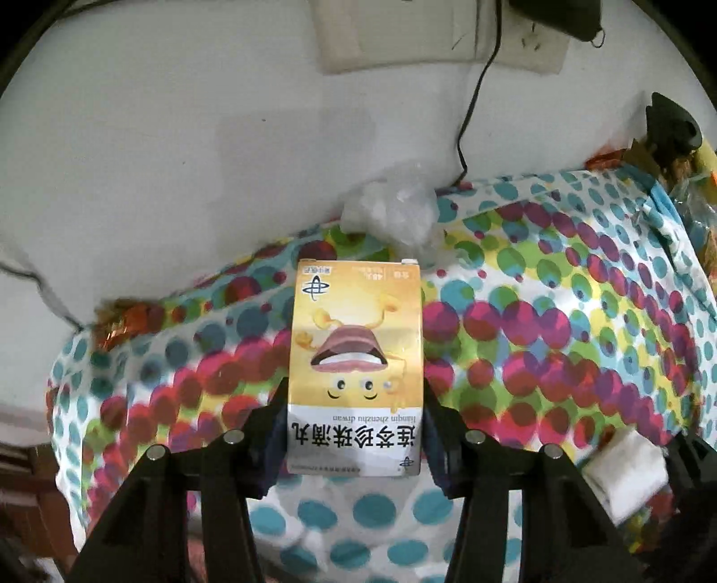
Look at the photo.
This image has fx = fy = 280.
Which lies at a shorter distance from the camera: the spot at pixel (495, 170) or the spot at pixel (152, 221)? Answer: The spot at pixel (152, 221).
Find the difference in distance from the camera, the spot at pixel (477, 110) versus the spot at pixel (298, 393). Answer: About 0.047 m.
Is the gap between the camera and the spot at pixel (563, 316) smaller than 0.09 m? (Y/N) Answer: N.
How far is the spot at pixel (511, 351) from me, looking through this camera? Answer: About 0.151 m.
